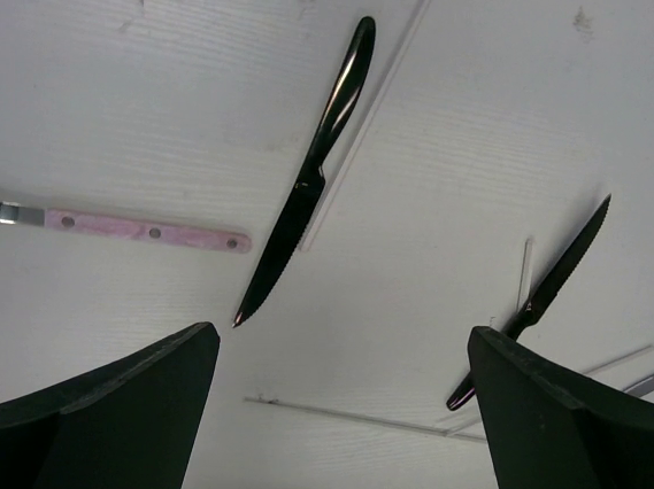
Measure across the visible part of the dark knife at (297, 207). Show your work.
True size ≈ 20.1 cm
Endpoints: (254, 312), (375, 24)
Size in the image = √((375 - 254)² + (312 - 24)²) = 312 px
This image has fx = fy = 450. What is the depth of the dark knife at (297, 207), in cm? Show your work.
Depth = focal length · true size / size in the image = 450 · 20.1 / 312 = 29.0 cm
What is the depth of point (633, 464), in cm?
6.2
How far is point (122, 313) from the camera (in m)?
0.288
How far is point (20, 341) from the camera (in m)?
0.276
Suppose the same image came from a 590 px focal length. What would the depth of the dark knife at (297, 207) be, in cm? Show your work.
Depth = focal length · true size / size in the image = 590 · 20.1 / 312 = 38.0 cm
